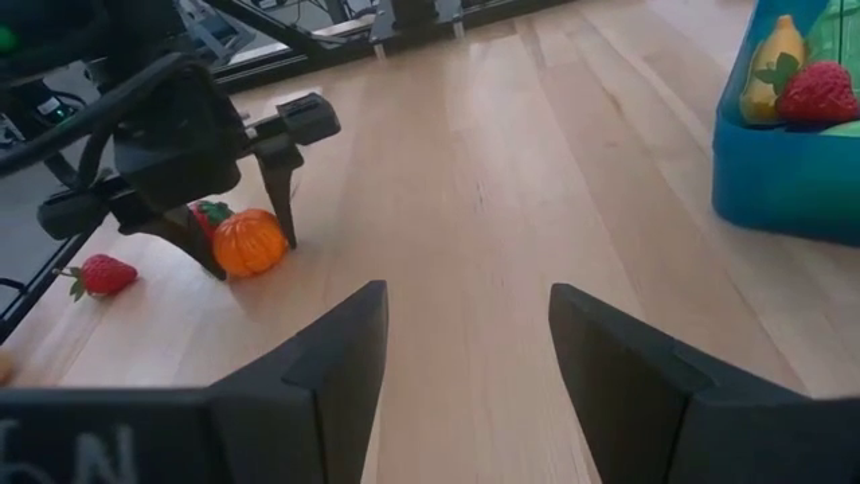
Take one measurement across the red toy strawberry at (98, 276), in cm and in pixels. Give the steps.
Real size ≈ 3.3 cm
Edges: (90, 257), (107, 295)
Size in the image = √((107 - 90)² + (295 - 257)²) = 42 px
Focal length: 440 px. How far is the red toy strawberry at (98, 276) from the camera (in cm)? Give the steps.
Depth = focal length × real size / size in the image = 440 × 3.3 / 42 = 34.6 cm
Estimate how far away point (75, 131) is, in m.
0.229
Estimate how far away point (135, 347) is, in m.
0.307
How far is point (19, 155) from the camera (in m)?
0.234
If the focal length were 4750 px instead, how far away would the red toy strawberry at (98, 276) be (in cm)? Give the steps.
Depth = focal length × real size / size in the image = 4750 × 3.3 / 42 = 373.2 cm
